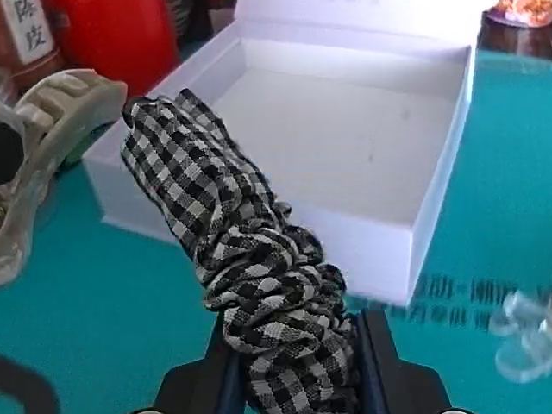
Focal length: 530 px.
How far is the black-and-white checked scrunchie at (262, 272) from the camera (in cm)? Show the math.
True span ≈ 2.5 cm
Edge pixels: (202, 285), (311, 233)
Span in pixels = √((311 - 202)² + (285 - 233)²) = 121 px
Distance from the camera = focal length × true span / span in pixels = 530 × 2.5 / 121 = 11.0 cm
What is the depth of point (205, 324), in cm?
28.7
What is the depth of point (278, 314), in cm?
10.0
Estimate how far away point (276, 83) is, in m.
0.48
